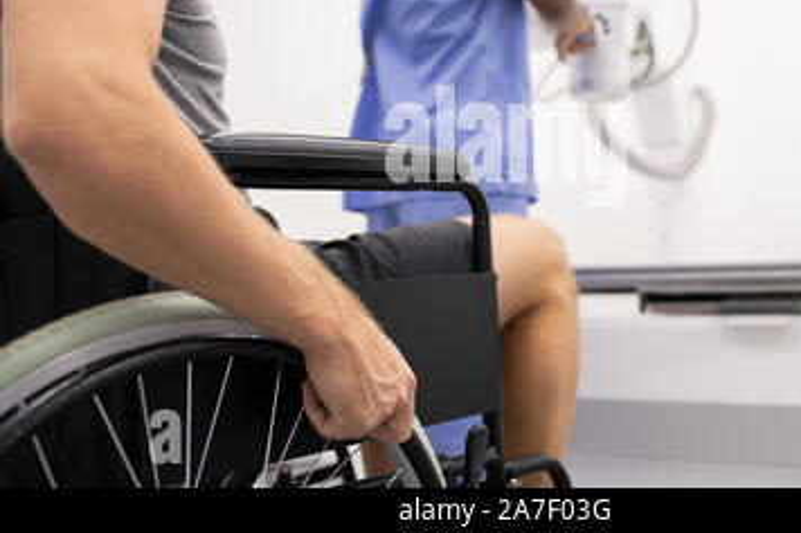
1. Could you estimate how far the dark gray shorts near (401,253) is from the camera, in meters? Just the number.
1.77
